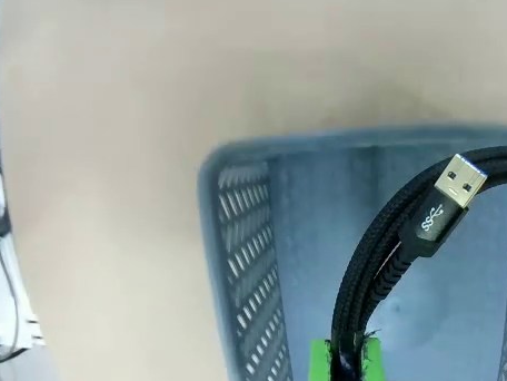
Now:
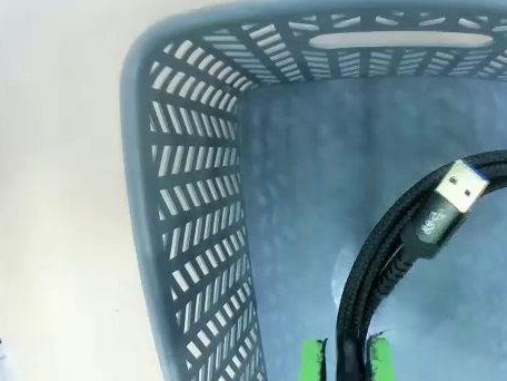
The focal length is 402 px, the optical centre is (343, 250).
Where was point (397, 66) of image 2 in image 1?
[399, 141]
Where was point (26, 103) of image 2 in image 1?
[67, 150]
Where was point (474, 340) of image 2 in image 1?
[460, 348]
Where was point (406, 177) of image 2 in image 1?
hidden
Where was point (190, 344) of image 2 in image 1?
[249, 367]
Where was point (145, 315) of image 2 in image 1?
[189, 333]
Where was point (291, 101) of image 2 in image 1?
[312, 163]
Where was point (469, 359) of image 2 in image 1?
[457, 363]
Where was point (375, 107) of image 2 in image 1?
[380, 167]
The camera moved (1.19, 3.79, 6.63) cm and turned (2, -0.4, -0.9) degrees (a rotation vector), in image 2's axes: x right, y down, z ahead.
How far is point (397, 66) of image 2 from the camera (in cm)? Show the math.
Match in image 1: (399, 141)
Lens distortion: too large to triangulate
Depth: about 21.1 cm
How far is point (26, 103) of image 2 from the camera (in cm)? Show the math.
Match in image 1: (67, 150)
Lens distortion: too large to triangulate
Depth: about 24.9 cm
